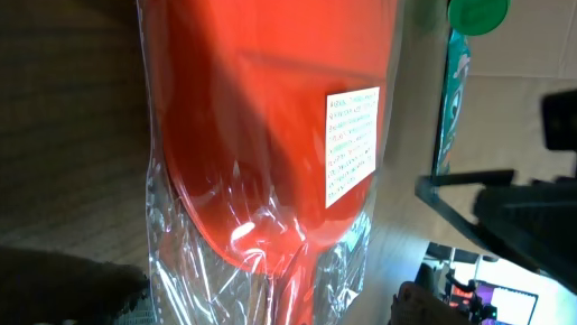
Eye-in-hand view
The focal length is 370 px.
<question>Would you say the spot at pixel (418, 146) or the spot at pixel (431, 169) is farther from the camera? Reply in plain English.</question>
<answer>Looks like the spot at pixel (431, 169).</answer>
<question>Determine the distance from the spot at pixel (105, 230) to the spot at pixel (541, 204). No need to be exact. Reply in plain English.</question>
<answer>approx 8 inches</answer>
<question>I need to know if the spot at pixel (14, 107) is closer than 2 inches to the camera.</question>
<answer>no</answer>
<question>Let me know the depth of the spot at pixel (541, 204). No need to be exact. Reply in plain English.</question>
<answer>About 7 inches.</answer>
<question>Guess how far the spot at pixel (105, 230) is from the lens. No need to be exact. Reply in plain English.</question>
<answer>3 inches.</answer>
<question>In three-dimensional space, how far apart are the spot at pixel (30, 65) and the spot at pixel (431, 169)? No need to be exact. Reply in plain English.</question>
<answer>Roughly 21 inches.</answer>
